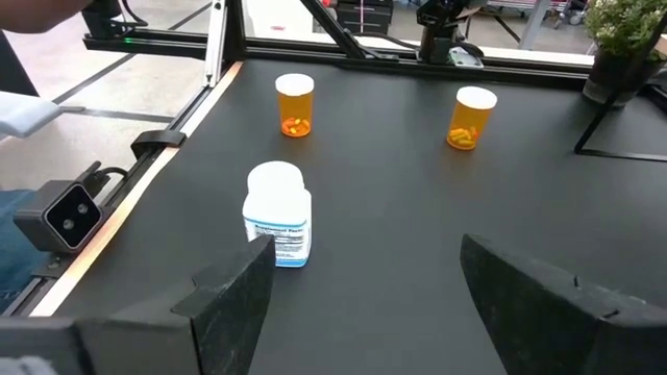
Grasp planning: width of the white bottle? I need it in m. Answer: 0.050 metres wide.
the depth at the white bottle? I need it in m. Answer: Roughly 0.243 metres.
